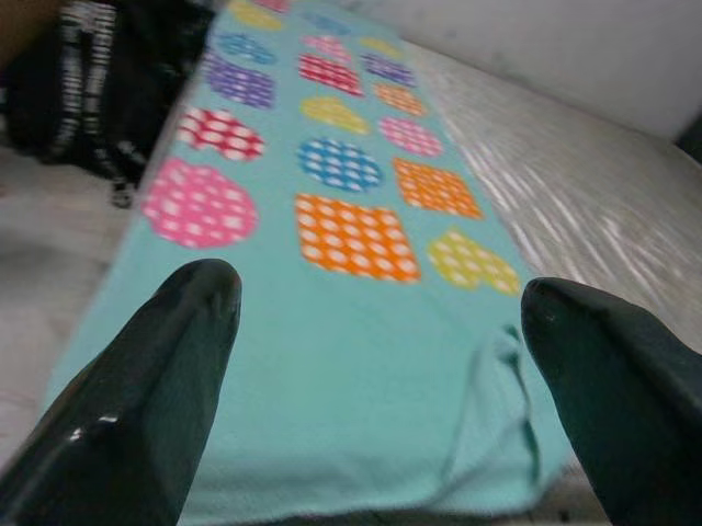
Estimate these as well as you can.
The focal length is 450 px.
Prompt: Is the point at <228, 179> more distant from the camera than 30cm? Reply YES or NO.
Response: YES

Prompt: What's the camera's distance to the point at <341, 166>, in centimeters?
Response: ~64.3cm

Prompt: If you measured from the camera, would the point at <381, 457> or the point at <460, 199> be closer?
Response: the point at <381, 457>

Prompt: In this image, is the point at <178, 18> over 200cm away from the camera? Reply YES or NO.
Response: NO

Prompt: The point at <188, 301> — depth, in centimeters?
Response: ~7.7cm

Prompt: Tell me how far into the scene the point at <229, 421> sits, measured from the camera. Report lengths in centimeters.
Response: ~30.7cm

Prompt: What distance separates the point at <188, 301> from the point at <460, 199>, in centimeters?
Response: ~65.7cm

